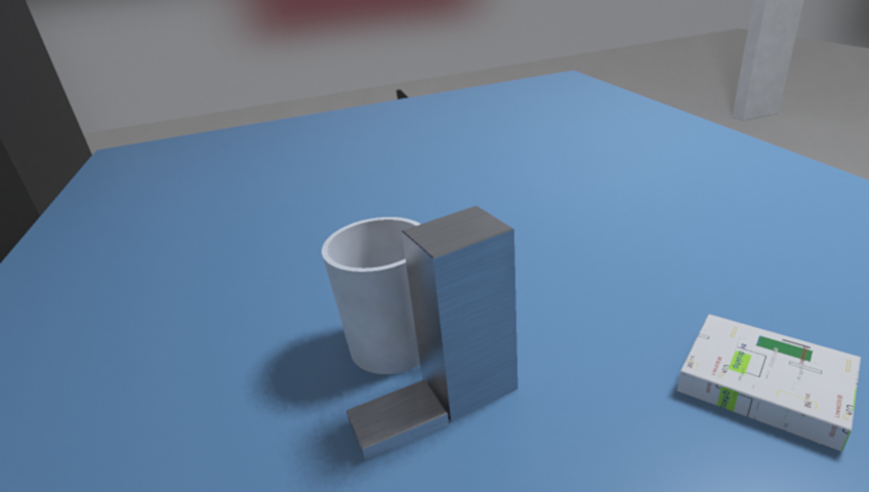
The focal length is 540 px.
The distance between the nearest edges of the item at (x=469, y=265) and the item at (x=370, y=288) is 0.7cm.
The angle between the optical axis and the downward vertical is 60 deg.
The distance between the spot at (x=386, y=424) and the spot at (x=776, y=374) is 30.4cm.
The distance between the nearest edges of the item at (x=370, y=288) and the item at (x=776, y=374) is 17.3cm.
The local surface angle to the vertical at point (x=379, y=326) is 3 deg.
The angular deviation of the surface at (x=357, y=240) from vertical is 2 deg.
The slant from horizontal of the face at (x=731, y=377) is 0 deg.
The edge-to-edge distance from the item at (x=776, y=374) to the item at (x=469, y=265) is 12.8cm.
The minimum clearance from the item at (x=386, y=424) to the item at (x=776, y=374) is 18.8cm.
